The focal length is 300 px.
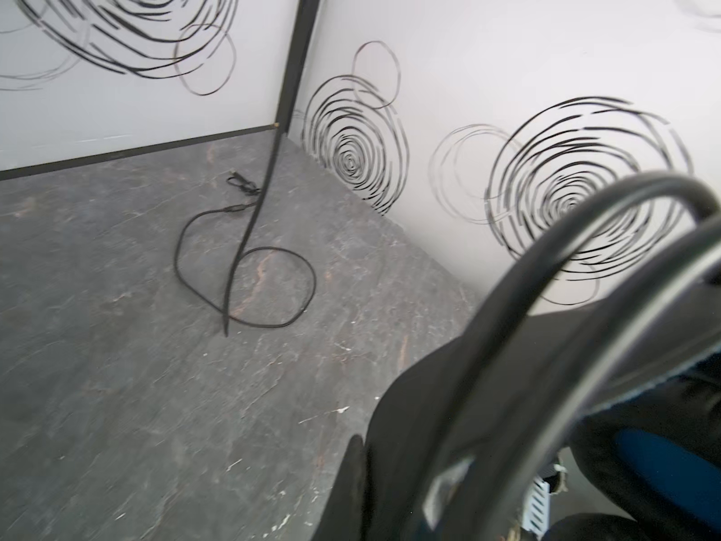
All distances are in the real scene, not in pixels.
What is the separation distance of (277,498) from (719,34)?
77.8 cm

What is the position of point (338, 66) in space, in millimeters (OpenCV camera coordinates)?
(-49, -432, 693)

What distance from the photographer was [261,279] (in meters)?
0.473

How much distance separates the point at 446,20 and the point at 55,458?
770 millimetres

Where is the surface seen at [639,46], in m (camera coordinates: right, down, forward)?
(0.416, -0.312, 0.435)

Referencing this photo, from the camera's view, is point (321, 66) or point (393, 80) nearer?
point (393, 80)

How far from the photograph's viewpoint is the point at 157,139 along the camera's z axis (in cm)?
58.9

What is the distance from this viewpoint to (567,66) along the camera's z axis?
485 mm

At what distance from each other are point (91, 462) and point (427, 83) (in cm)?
71.8

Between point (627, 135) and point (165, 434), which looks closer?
point (165, 434)

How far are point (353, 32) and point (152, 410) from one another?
0.715 m

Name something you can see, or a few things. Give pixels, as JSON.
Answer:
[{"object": "black cable", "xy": [236, 208]}]

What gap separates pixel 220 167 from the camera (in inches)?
23.53

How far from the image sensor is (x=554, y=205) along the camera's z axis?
1.888 ft

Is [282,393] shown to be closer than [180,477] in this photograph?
No

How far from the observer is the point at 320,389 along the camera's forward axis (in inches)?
15.85

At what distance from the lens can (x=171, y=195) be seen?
50.9 centimetres

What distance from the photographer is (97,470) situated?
0.918 ft
